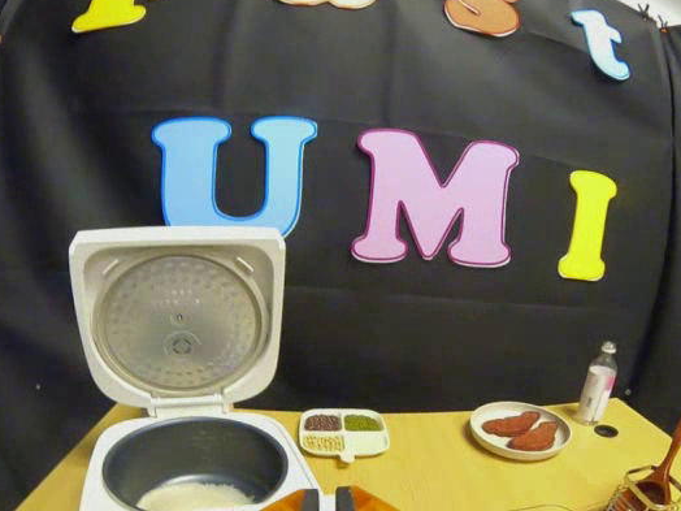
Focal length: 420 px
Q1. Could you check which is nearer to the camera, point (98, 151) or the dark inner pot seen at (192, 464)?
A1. The dark inner pot seen at (192, 464)

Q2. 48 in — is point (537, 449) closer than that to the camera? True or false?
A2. True

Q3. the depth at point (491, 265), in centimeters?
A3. Approximately 85.0 cm

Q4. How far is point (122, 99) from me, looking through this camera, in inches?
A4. Approximately 29.1 in

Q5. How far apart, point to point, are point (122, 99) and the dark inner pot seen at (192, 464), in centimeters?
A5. Approximately 79.6 cm

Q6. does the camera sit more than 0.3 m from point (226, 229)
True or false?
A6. True

